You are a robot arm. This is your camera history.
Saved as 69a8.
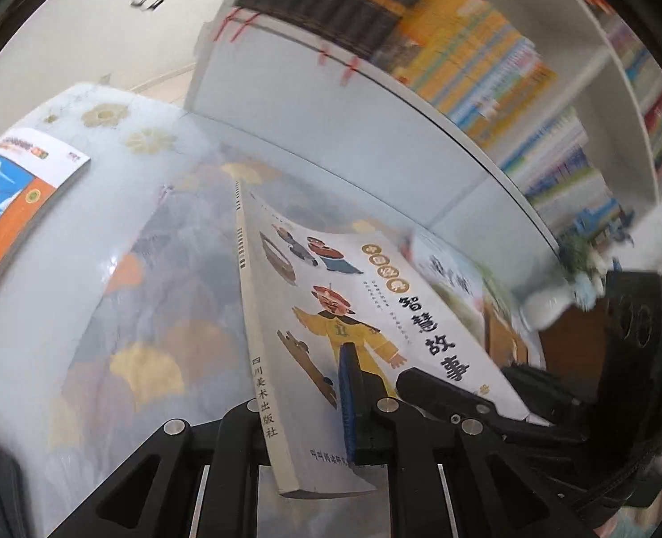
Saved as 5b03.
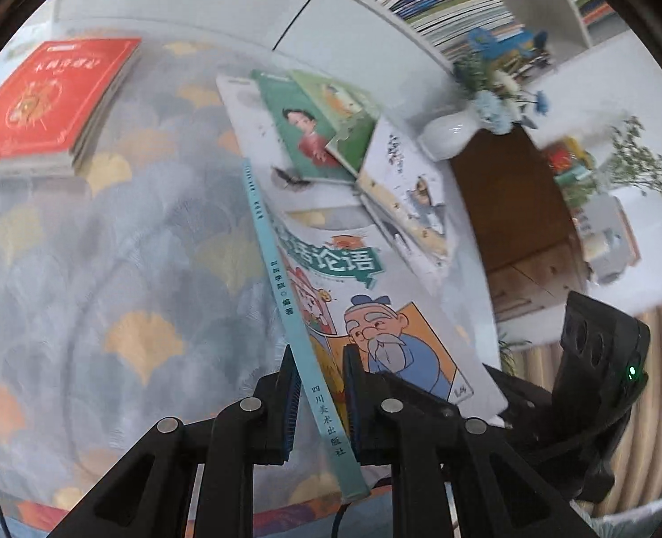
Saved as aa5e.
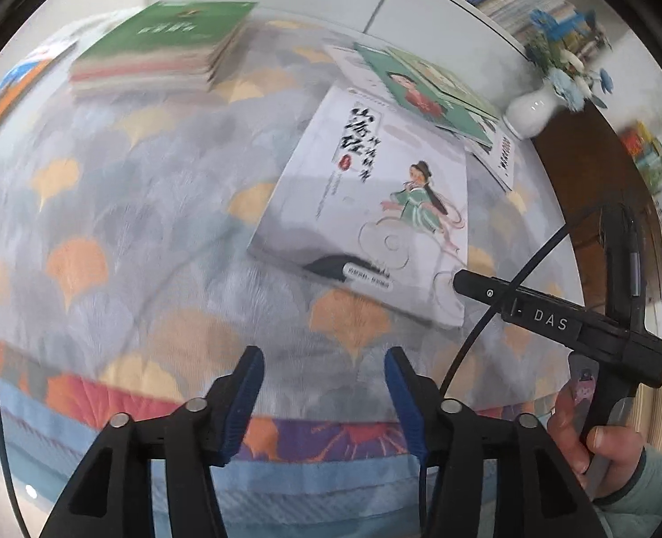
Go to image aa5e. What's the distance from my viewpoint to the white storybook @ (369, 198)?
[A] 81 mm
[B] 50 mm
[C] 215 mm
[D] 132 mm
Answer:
[C] 215 mm
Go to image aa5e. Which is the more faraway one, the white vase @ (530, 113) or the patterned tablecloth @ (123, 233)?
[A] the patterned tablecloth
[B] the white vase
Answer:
[B] the white vase
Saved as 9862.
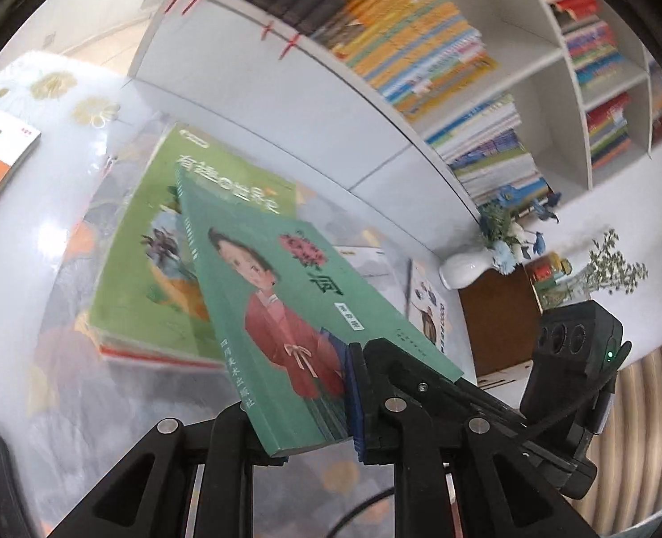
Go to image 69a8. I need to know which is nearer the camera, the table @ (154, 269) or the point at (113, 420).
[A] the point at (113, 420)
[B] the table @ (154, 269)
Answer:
[A] the point at (113, 420)
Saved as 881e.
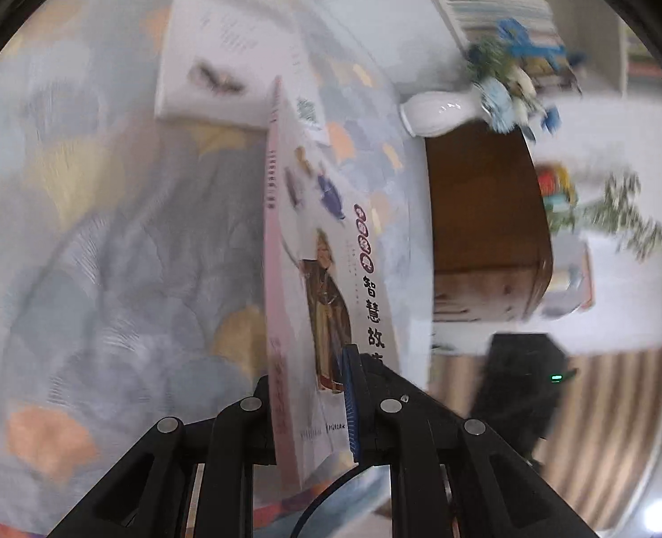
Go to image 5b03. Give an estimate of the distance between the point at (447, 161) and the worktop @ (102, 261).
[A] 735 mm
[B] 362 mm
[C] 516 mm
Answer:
[A] 735 mm
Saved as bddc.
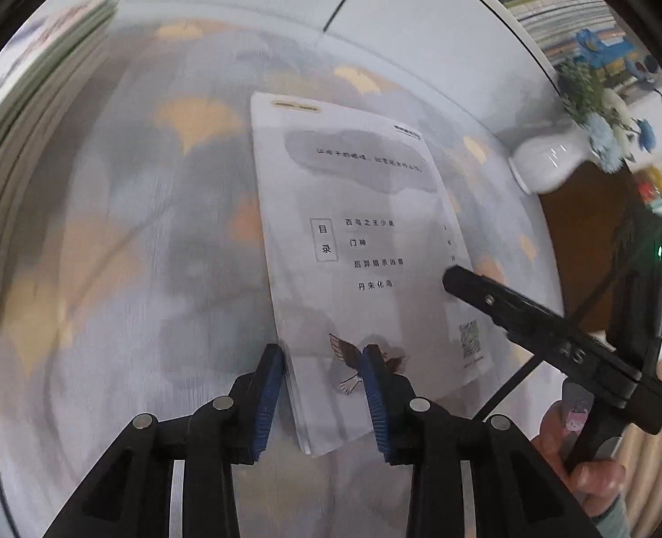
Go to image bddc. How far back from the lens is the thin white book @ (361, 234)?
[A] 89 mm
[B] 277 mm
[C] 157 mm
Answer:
[C] 157 mm
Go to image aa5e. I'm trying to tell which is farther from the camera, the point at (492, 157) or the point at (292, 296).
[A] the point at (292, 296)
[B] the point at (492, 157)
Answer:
[B] the point at (492, 157)
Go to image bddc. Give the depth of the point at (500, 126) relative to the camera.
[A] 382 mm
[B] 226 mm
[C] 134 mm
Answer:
[A] 382 mm
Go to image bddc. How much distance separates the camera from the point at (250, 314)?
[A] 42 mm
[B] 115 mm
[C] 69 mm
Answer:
[B] 115 mm
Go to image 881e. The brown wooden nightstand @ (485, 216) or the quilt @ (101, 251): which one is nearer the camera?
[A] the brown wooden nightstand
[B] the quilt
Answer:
[B] the quilt
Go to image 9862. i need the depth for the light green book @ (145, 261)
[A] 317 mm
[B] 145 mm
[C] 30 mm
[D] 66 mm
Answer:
[B] 145 mm
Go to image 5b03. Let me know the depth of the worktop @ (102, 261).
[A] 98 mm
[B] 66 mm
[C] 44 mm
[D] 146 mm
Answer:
[D] 146 mm
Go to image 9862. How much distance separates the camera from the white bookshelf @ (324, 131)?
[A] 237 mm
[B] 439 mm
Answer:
[B] 439 mm
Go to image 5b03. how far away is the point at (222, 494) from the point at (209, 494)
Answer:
3 mm
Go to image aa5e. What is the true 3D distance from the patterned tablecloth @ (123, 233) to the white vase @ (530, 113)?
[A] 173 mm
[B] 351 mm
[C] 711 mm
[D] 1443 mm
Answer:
[C] 711 mm
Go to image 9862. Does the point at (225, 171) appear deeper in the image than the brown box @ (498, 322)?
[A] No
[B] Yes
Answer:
[A] No
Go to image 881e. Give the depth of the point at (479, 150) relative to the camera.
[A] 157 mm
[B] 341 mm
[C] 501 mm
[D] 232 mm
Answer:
[C] 501 mm
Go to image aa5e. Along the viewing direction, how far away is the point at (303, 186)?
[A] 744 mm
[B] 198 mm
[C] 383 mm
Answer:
[B] 198 mm
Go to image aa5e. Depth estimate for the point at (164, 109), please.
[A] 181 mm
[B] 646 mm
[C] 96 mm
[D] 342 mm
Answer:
[A] 181 mm
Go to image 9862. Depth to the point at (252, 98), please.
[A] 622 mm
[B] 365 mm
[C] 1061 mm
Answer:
[B] 365 mm
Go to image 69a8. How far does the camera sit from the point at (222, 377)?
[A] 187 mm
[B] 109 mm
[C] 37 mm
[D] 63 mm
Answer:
[A] 187 mm
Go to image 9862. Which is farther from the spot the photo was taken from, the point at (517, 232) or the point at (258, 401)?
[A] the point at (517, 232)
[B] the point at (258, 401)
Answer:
[A] the point at (517, 232)
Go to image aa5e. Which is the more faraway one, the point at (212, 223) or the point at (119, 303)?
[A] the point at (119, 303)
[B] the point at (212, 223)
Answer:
[B] the point at (212, 223)
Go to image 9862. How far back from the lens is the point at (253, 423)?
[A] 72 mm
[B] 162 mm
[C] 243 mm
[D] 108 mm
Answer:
[A] 72 mm
